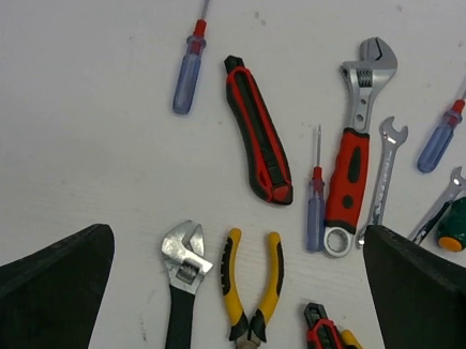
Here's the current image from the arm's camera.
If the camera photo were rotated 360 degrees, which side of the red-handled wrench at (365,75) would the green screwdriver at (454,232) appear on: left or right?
Right.
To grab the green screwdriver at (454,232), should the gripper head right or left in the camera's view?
Right.
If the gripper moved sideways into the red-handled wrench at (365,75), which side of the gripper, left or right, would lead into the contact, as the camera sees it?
Right.
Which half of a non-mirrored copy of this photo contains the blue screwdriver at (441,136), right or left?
Right.
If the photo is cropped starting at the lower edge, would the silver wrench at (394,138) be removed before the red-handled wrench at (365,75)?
Yes.
